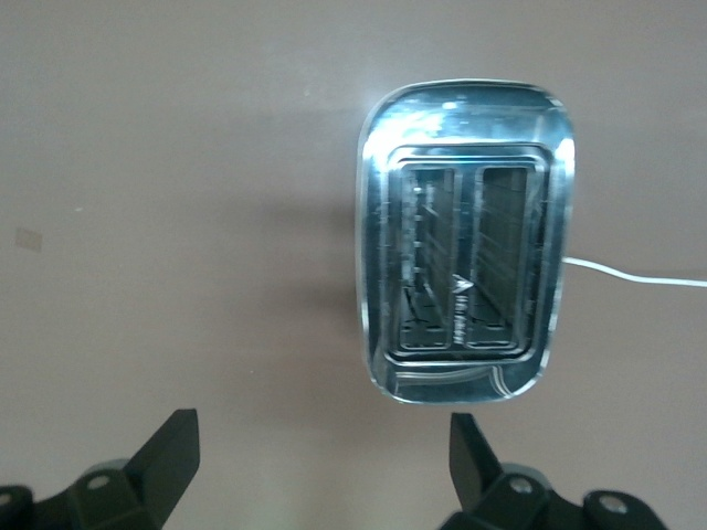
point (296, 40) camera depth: 44.3 cm
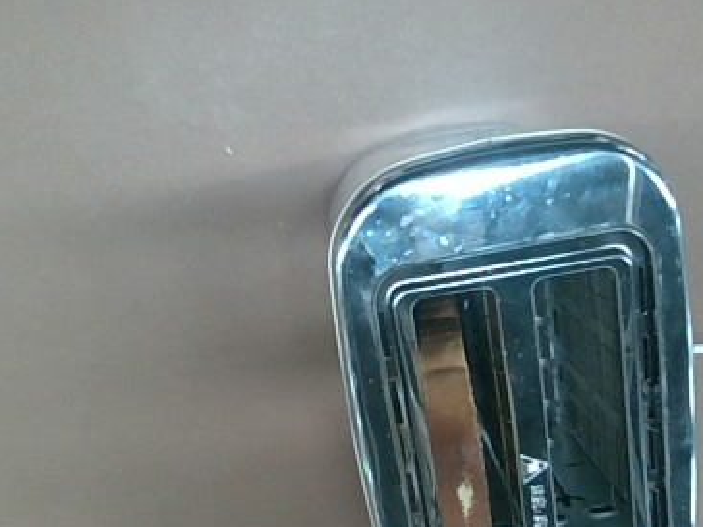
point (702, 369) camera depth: 51.7 cm
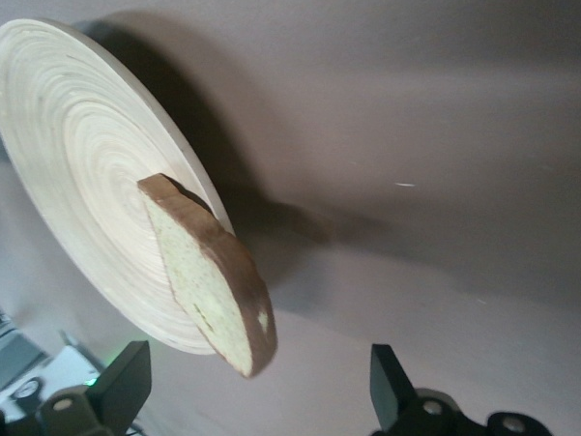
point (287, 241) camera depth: 26.6 cm
